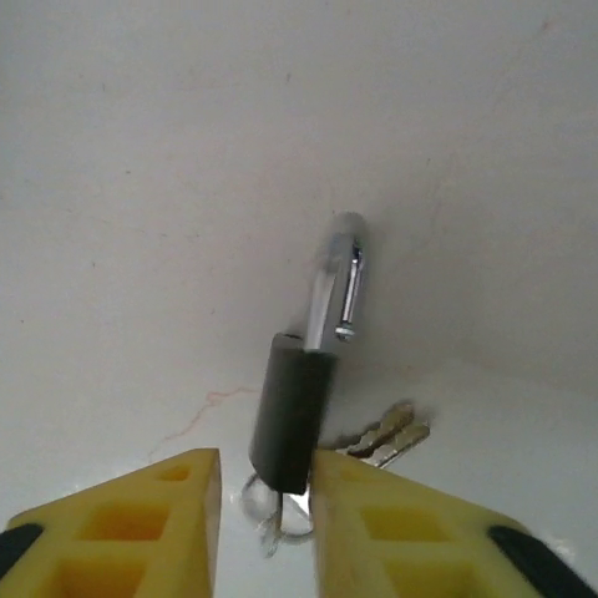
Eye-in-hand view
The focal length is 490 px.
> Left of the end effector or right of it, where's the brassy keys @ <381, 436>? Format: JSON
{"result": "right"}
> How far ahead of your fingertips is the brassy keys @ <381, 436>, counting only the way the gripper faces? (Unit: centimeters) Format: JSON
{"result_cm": 2.5}
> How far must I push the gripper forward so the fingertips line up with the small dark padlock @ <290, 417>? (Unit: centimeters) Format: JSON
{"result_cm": 1.5}
